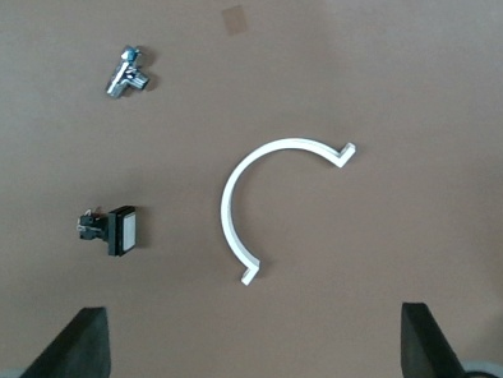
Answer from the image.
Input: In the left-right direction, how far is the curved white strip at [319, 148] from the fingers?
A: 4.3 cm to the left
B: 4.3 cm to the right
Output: B
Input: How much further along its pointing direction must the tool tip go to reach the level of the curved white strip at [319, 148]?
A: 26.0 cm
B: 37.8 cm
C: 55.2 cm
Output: B
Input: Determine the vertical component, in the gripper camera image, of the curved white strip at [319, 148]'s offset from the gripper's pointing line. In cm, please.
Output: 0.7 cm up
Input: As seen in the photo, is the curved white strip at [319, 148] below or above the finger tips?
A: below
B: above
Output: B
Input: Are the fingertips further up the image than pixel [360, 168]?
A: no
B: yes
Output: A
